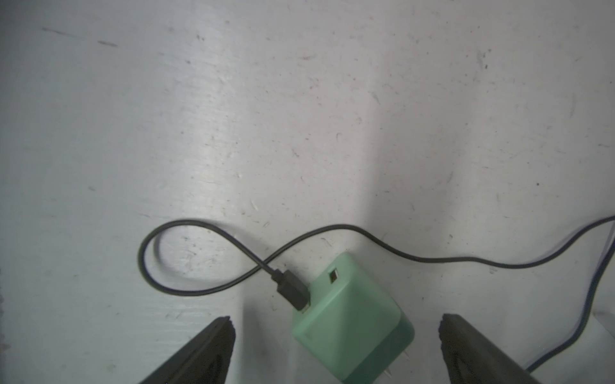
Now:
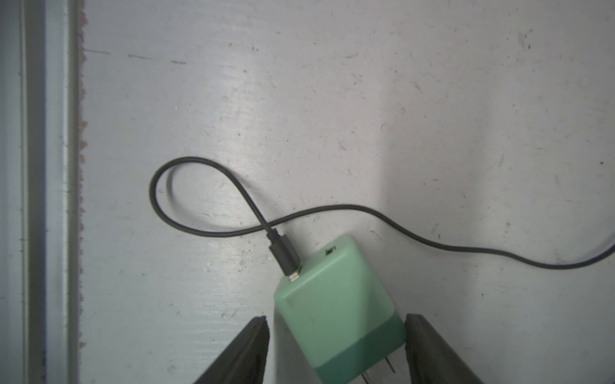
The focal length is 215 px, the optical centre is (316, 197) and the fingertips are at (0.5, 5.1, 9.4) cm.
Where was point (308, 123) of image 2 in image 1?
[259, 125]
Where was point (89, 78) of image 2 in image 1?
out of view
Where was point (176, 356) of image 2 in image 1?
[117, 356]
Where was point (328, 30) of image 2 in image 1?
[284, 26]
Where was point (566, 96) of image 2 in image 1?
[515, 118]
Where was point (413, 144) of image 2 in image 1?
[368, 155]
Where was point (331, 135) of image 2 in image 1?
[283, 140]
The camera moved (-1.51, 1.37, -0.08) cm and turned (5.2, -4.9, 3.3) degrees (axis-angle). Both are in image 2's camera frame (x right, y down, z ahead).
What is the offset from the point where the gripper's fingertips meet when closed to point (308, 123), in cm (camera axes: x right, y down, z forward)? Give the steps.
Match in image 1: (259, 125)
Lens distortion: small
Corrected for the turn = (259, 125) rotated by (-5.2, 4.9, -3.3) degrees = (276, 150)
Shift in x = 276 − 308 = -32 px
Pixels from centre = 276 − 316 = -40 px
Depth = (focal length × move right − pixels from centre × move ahead) ÷ shift = (215 × (-1.51) − (-40) × (-0.08)) ÷ (-32) = (-324.65 − 3.2) ÷ (-32) = -327.85 ÷ (-32) = 10.2 cm
Right of the camera ≈ -0.4 cm
Down from the camera ≈ -3.3 cm
From the fingertips = (right, down, depth) − fingertips = (-0.4, -3.3, 10.2) − (0.5, 5.1, 9.4) = (-0.9, -8.4, 0.8) cm
Between the fingers? no
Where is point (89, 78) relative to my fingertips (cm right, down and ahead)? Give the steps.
Match in image 1: out of view, so can't triangulate
Depth ≈ 9.6 cm
Right of the camera ≈ -10.2 cm
Down from the camera ≈ -5.0 cm
From the fingertips = (right, down, depth) − fingertips = (-10.2, -5.0, 9.6) − (0.5, 5.1, 9.4) = (-10.7, -10.1, 0.2) cm
Between the fingers? no
